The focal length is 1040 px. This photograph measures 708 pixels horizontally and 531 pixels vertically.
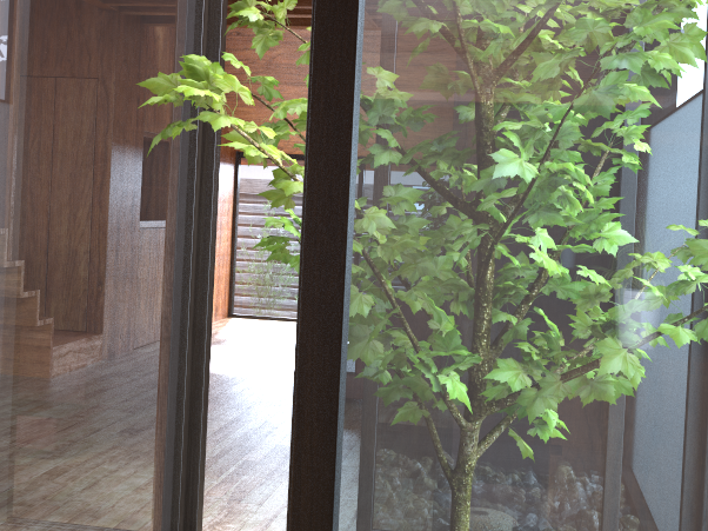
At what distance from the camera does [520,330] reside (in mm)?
1068

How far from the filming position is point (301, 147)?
2251mm

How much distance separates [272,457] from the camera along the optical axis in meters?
4.49

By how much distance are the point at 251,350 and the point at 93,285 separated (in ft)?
17.0

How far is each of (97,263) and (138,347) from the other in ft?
1.31

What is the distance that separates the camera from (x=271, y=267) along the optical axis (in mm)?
9750

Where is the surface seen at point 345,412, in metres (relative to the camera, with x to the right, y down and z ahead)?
(-0.01, 0.15, 1.10)

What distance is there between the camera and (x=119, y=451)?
2.78m

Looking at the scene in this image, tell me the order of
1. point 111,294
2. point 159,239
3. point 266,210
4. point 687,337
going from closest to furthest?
point 687,337
point 111,294
point 159,239
point 266,210

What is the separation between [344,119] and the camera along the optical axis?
42.1 inches

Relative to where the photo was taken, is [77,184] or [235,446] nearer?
[77,184]

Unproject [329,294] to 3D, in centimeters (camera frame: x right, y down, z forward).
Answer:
(-3, 3, 108)

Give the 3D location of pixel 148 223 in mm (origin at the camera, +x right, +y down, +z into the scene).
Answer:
(-572, -118, 2891)

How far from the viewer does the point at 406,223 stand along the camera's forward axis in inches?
42.5

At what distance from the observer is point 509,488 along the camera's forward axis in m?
1.08

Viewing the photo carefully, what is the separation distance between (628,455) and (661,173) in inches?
11.1

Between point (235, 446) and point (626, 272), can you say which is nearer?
point (626, 272)

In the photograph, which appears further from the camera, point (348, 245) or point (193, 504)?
point (193, 504)

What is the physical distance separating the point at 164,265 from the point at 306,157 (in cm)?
198

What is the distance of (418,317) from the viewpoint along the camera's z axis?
1084 mm

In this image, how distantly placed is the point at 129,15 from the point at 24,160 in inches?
26.6

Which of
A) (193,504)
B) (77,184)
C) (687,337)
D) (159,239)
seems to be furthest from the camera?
(193,504)

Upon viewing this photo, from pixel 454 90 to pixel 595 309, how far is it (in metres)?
0.26
